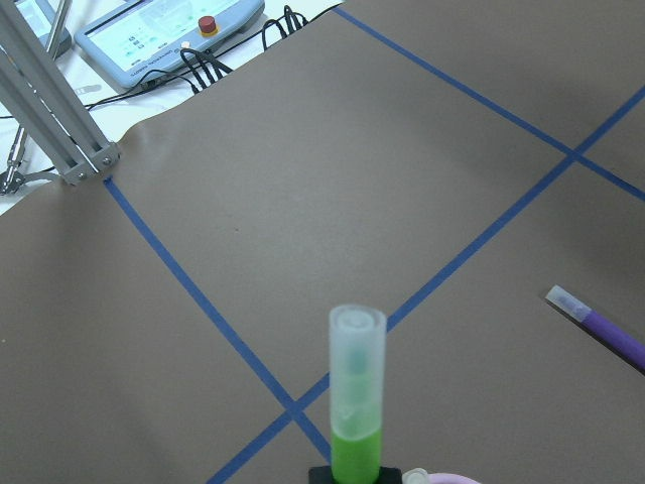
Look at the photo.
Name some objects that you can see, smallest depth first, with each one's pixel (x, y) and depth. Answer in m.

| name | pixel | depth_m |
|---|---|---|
| purple marker | [630, 349] | 0.386 |
| aluminum profile bar | [32, 87] | 0.458 |

